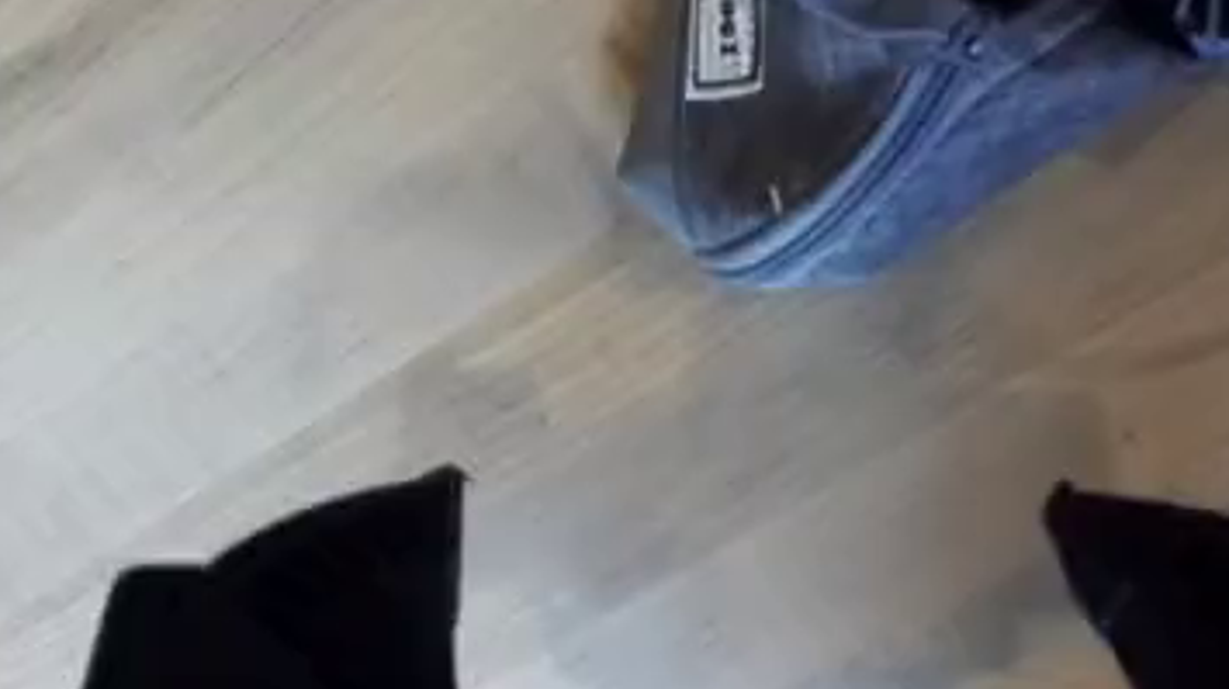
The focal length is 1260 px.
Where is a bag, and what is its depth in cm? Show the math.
Location: (860, 98)
Edges: (652, 51), (1182, 51)
Size in pixels = 1182 - 652 = 530 px
Actual size ≈ 12.0 cm
Depth = focal length × actual size / size in pixels = 1260 × 12.0 / 530 = 28.5 cm
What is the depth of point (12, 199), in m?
0.374
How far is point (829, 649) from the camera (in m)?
0.357
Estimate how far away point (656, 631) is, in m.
0.363
